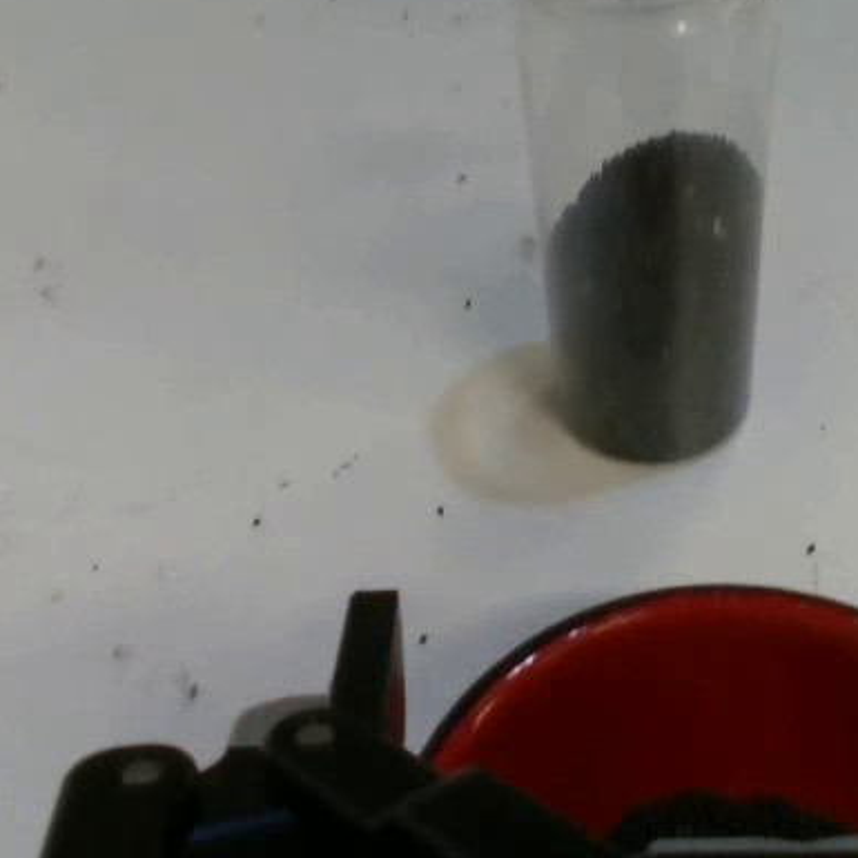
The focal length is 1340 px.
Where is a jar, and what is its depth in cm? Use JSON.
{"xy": [678, 261], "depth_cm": 36.5}
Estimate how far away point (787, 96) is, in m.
0.542
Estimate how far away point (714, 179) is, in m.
0.345
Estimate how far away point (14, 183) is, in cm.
57.7
